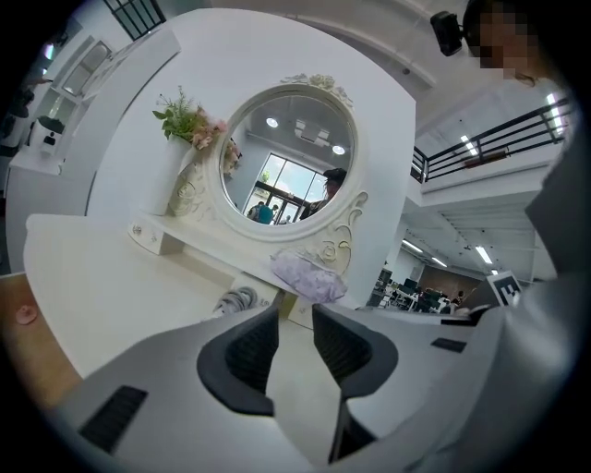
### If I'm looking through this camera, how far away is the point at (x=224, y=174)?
I'd say 17.0 inches.

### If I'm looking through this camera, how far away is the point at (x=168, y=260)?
I'd say 11.6 inches.

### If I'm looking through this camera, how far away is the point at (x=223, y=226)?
I'd say 15.5 inches.

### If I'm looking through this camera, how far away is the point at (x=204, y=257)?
I'd say 15.2 inches.

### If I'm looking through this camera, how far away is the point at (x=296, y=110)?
I'd say 17.5 inches.

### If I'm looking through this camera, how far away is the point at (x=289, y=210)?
I'd say 17.8 inches.

